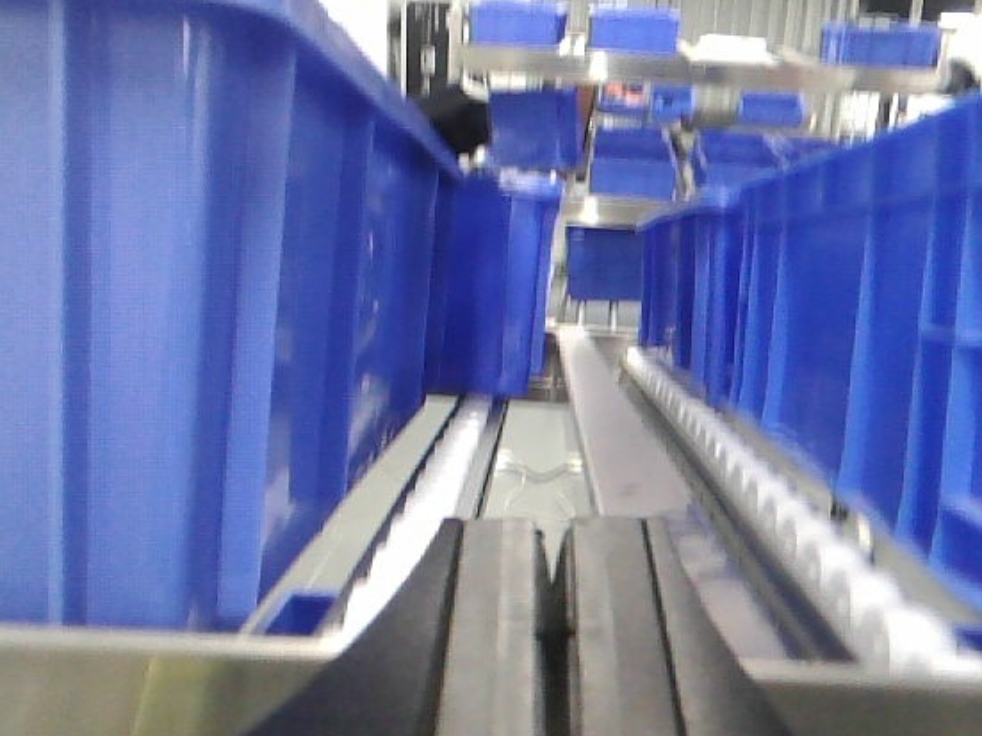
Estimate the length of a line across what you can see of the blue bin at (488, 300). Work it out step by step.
Actual span: about 17.0 cm
Opposite edges: (479, 393), (502, 175)
Span in pixels = sqrt((502 - 479)^2 + (393 - 175)^2) = 219 px
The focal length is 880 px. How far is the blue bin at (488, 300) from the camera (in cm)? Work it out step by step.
Distance = focal length * actual span / span in pixels = 880 * 17.0 / 219 = 68.3 cm
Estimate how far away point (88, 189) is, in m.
0.200
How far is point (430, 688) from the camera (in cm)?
7.5
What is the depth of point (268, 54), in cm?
22.0
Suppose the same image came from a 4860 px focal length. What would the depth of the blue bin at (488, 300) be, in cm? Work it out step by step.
Distance = focal length * actual span / span in pixels = 4860 * 17.0 / 219 = 377.3 cm
